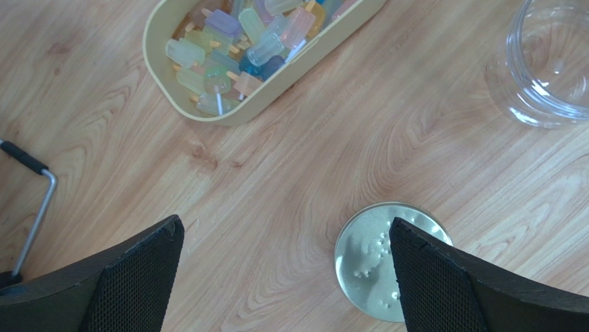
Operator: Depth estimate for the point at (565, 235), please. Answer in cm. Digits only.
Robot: 23.6
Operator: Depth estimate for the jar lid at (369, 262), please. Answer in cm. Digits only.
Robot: 25.4
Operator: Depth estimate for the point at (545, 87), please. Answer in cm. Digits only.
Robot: 24.2
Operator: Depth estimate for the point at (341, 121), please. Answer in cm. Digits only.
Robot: 27.3
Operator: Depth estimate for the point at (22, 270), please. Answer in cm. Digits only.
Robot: 33.9
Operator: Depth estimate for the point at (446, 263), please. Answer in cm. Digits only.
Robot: 9.6
